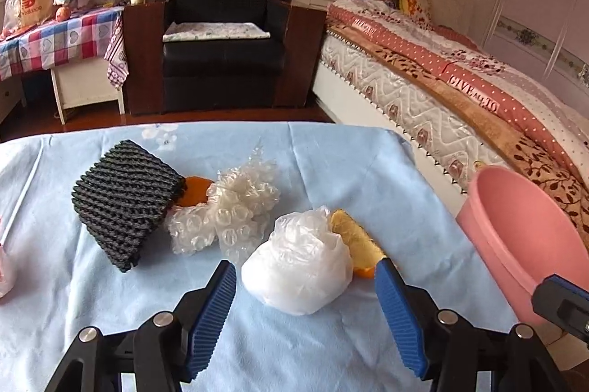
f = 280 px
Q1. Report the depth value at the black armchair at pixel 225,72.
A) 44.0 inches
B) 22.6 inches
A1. A

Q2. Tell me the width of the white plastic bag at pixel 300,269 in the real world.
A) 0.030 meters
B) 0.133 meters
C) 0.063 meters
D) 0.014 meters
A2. C

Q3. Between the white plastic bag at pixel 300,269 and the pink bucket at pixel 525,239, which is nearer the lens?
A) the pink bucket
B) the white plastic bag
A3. B

